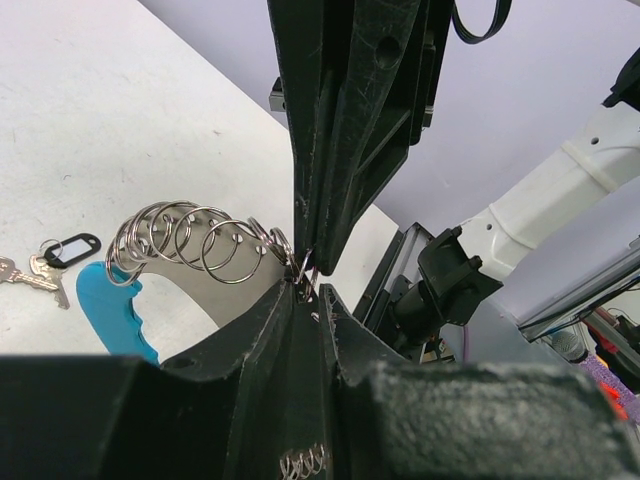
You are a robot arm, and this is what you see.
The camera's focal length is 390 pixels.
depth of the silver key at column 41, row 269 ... 305 mm
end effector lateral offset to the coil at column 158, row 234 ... 53 mm left
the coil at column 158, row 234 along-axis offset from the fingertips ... 11 mm
